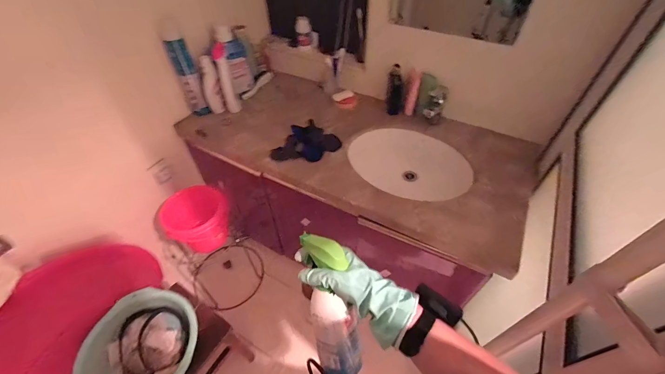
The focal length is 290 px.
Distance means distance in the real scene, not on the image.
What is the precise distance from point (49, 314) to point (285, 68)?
4.360 feet

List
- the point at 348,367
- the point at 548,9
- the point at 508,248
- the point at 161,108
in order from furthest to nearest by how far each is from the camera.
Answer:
the point at 161,108 > the point at 548,9 > the point at 508,248 > the point at 348,367

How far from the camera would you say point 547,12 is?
1.033 metres

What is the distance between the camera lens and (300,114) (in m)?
1.241

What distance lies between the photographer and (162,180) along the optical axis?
127.1 centimetres

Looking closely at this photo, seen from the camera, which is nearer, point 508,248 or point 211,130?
point 508,248

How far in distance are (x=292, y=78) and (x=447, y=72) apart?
89.9 centimetres

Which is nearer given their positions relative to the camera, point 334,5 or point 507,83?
point 334,5

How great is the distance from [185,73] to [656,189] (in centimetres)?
149.1

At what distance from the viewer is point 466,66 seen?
1547 millimetres

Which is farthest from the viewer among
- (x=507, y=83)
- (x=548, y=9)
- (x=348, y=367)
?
(x=507, y=83)

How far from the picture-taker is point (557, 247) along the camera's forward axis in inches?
23.69

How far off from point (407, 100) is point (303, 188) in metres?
0.553

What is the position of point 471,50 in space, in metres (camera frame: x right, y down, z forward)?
(0.687, -0.676, 1.451)

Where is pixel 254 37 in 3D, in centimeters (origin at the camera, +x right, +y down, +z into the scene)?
(-35.7, -68.1, 134.0)

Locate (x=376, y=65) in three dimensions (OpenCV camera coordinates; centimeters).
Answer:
(18.7, -51.8, 125.2)

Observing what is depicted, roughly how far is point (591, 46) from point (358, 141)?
32.47 inches

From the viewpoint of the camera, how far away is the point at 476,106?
1654mm

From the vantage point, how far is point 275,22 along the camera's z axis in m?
1.410

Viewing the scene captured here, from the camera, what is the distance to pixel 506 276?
78.4 centimetres

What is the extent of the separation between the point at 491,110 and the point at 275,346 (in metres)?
1.641

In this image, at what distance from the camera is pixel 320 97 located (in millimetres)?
1276
